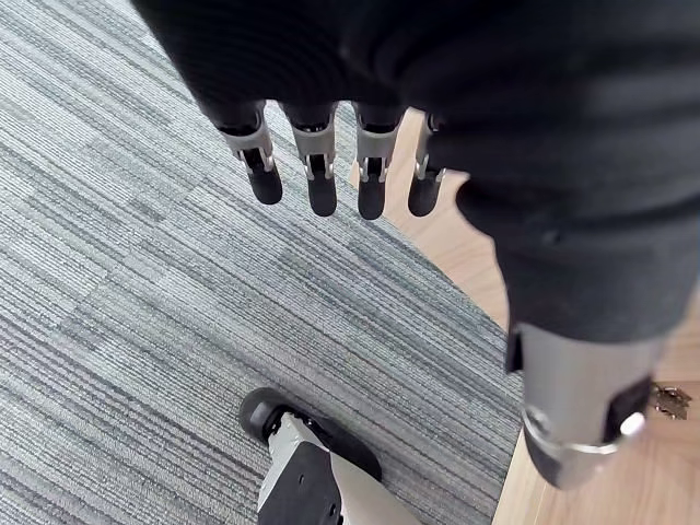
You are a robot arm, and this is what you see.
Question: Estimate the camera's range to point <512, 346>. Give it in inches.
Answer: 2.5

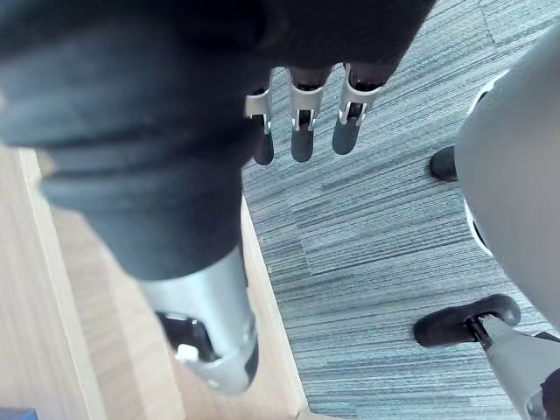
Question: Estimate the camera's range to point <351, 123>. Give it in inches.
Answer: 6.1

